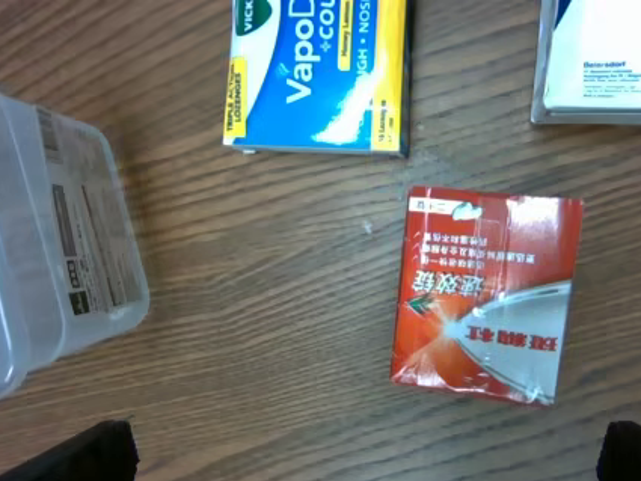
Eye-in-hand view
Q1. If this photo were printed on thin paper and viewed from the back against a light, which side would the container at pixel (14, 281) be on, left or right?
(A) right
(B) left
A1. (A) right

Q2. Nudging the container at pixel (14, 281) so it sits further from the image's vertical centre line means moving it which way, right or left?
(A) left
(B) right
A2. (A) left

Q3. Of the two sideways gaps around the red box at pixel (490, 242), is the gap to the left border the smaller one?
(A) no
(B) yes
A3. (A) no

